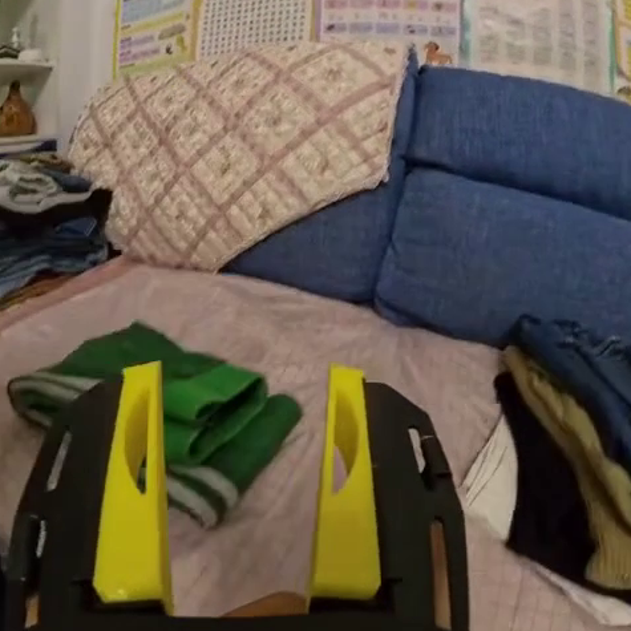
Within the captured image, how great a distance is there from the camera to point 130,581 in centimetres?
4.9

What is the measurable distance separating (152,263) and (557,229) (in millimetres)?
1048

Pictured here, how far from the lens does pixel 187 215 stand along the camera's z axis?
0.938 m

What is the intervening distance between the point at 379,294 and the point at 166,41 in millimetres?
1412

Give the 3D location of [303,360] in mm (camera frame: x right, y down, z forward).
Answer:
(-20, 79, 647)

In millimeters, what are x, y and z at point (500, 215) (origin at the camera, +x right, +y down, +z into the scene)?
(401, -221, 752)

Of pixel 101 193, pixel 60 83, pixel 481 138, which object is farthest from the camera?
pixel 60 83

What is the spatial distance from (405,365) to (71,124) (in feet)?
6.077

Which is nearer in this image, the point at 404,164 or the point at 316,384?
the point at 316,384

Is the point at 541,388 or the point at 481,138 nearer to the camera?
the point at 541,388

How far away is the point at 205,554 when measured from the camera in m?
0.290

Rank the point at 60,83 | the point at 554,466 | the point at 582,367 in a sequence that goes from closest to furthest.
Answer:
the point at 554,466, the point at 582,367, the point at 60,83

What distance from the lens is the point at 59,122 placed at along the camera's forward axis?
4.770ft

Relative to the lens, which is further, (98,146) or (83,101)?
(83,101)

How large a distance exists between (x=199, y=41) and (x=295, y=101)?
803mm

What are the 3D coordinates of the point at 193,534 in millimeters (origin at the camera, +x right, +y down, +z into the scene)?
(-116, 214, 307)

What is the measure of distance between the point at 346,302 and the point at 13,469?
0.772m

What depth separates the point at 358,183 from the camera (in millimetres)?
837

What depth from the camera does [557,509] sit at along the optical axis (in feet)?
1.053

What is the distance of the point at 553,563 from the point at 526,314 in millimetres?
490

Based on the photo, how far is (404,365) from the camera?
680 millimetres

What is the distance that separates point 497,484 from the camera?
0.395 metres

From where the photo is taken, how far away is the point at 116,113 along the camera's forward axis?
1.060m
